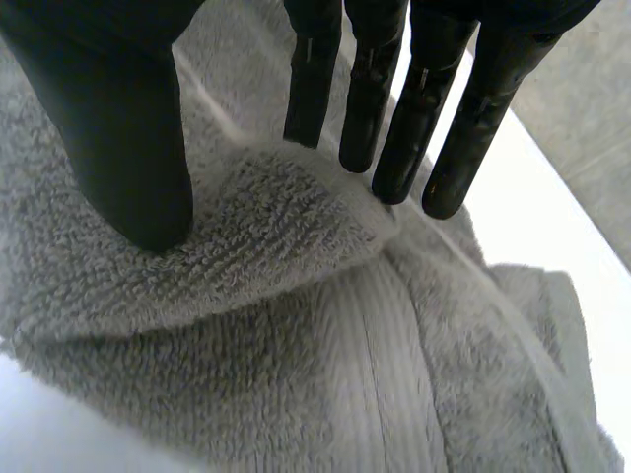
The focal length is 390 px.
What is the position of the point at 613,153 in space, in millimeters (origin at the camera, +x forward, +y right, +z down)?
(500, 392, -104)

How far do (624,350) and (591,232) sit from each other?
0.16 metres

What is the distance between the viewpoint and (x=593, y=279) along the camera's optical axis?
43.1 cm

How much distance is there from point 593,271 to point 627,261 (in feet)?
0.27

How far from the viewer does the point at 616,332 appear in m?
0.40

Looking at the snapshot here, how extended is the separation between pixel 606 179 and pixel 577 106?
0.11 metres

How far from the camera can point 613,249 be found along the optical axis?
0.49 meters

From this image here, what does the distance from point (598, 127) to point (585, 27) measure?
0.15 m

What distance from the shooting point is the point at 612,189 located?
19.62 inches

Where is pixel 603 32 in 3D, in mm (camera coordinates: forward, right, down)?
(519, 394, -272)

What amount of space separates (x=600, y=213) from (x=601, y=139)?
9.9cm

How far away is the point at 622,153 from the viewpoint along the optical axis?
19.38 inches

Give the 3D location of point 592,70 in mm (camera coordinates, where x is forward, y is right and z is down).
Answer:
(527, 384, -223)

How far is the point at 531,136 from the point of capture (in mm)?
586

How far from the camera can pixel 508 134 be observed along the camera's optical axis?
53.0 centimetres

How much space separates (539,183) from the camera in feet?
1.61

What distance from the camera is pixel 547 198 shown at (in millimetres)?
479
